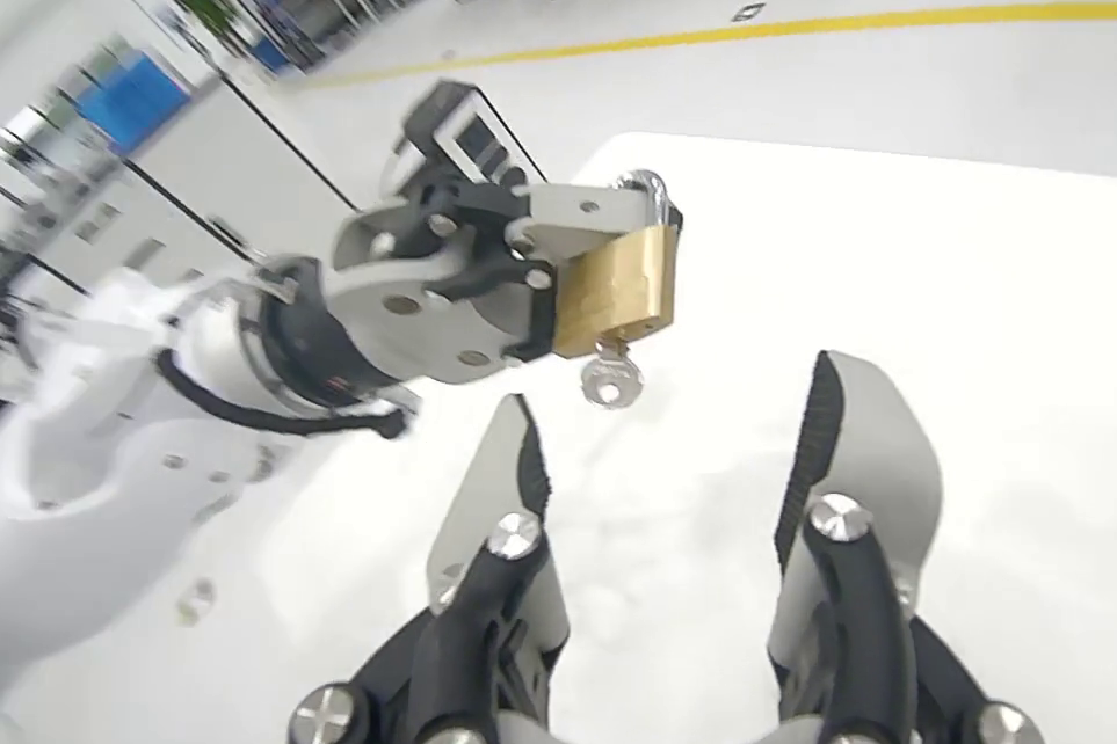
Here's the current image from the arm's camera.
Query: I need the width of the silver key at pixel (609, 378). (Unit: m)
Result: 0.022 metres
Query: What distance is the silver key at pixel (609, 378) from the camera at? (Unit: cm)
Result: 19.4 centimetres
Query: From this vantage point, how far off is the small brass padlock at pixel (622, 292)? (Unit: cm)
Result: 17.3 centimetres
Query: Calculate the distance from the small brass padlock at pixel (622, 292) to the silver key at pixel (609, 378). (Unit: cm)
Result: 3.4 centimetres
